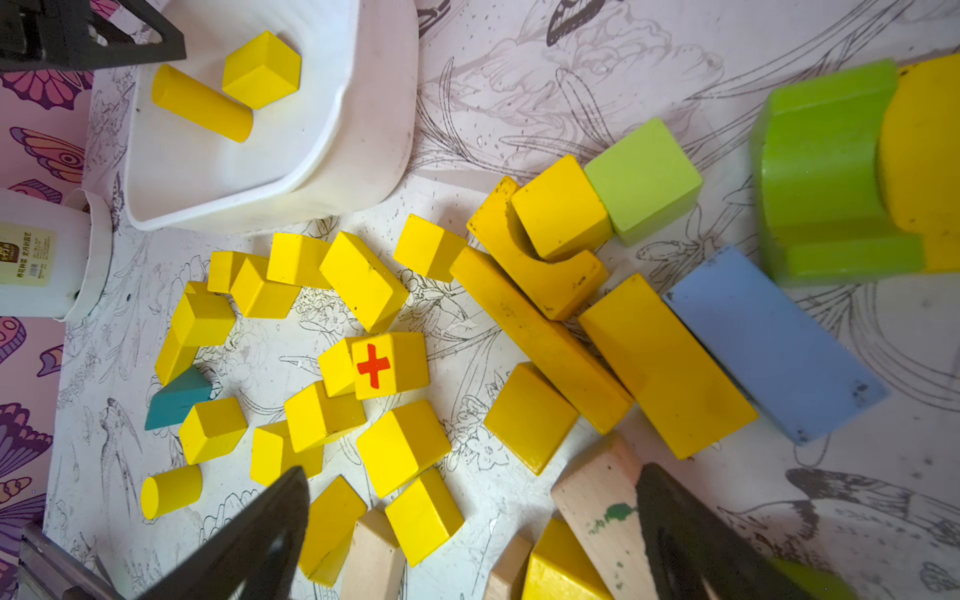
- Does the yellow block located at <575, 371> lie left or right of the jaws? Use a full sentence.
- To bring the tool in line with the yellow block located at <575, 371>, nudge it right.
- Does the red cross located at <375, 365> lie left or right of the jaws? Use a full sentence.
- To bring the tool in line with the red cross located at <375, 365>, nudge it left.
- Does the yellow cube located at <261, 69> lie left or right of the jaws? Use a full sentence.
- To bring the tool in line with the yellow cube located at <261, 69>, nudge it left.
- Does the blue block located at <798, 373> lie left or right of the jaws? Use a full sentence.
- To bring the tool in line with the blue block located at <798, 373>, nudge it right.
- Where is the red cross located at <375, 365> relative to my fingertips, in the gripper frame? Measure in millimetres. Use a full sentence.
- The fingertips will meet the red cross located at <375, 365> after a gripper-frame move of 51 millimetres left, 21 millimetres down and 78 millimetres forward.
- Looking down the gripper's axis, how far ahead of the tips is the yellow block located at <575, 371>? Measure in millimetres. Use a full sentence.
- Moving straight along its axis, the tool tip reaches the level of the yellow block located at <575, 371> after 40 millimetres.
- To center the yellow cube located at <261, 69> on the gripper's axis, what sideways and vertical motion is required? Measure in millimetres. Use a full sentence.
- The in-plane displacement from the gripper axis to the yellow cube located at <261, 69> amounts to 159 millimetres left and 115 millimetres up.
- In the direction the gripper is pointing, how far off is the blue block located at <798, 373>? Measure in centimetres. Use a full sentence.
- Only counting the approach direction, the blue block located at <798, 373> is forward of the fingertip plane by 2.6 centimetres.
